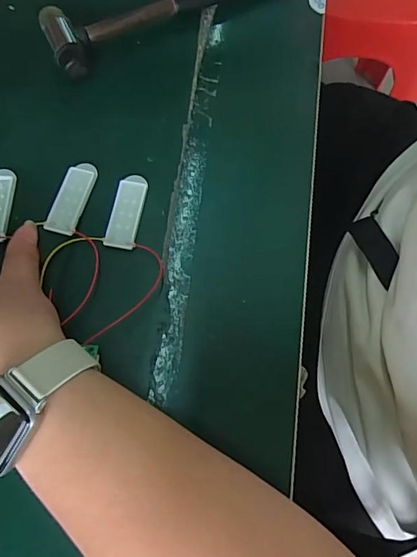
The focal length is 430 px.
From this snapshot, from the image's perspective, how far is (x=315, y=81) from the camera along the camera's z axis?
350 mm

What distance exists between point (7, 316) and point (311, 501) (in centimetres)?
29.4

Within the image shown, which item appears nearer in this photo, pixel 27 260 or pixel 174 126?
pixel 27 260

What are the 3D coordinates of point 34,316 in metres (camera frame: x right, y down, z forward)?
(-0.092, 0.020, 0.231)

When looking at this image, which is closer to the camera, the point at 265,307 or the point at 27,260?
the point at 27,260

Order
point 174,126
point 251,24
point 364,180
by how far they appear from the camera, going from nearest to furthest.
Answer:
point 174,126
point 251,24
point 364,180

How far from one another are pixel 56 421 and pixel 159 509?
6.0 cm

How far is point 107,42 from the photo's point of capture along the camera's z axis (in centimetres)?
34.7

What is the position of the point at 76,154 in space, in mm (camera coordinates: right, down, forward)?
(-98, -93, 321)

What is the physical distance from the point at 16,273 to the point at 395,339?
0.25 meters

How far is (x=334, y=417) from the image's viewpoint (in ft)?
1.23

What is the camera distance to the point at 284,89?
0.35 meters

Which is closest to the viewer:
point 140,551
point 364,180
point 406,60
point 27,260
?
point 140,551

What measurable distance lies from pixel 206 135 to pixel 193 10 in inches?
4.57

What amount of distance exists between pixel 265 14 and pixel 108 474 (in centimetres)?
37.7

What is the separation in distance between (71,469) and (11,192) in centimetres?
20.5

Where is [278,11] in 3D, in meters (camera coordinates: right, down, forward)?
(0.061, -0.234, 0.374)

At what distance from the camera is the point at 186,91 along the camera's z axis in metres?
0.35

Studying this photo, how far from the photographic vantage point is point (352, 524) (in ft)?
1.18

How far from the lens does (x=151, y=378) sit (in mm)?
280

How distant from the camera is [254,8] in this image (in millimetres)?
372

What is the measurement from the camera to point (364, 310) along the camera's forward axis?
1.083ft

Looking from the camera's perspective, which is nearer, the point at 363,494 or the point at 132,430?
the point at 132,430
